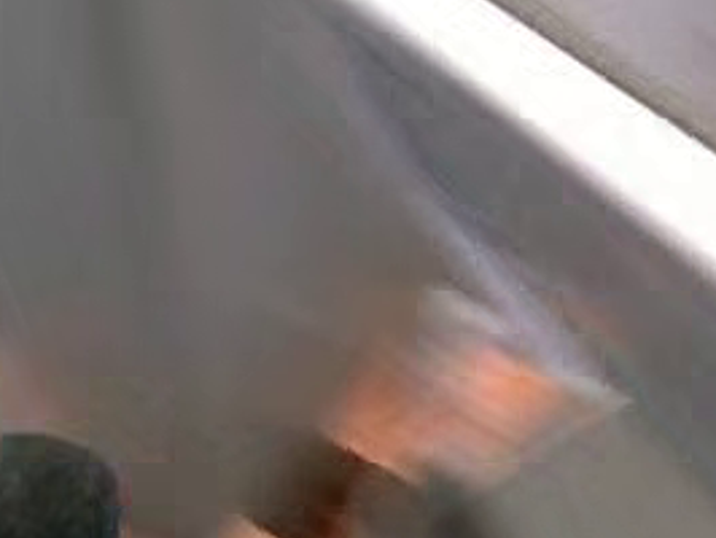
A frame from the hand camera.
<question>Tell me how far into the scene point (310, 458) sits, measured from the camera.
A: 35.4 inches
B: 20.3 inches</question>
<answer>A</answer>
<question>what is distance of point (440, 394) to the camera
A: 37.6 inches
B: 82.0 inches</question>
<answer>A</answer>
<question>At what distance from the camera does point (313, 466) appear?
A: 35.8 inches
B: 72.2 inches
C: 145.7 inches
D: 17.7 inches</question>
<answer>A</answer>
<question>So how far is point (313, 466) from point (310, 458)?</question>
<answer>0.5 inches</answer>
<question>Please verify whether the lens is less than 90 inches from point (372, 380).
A: No
B: Yes</question>
<answer>B</answer>
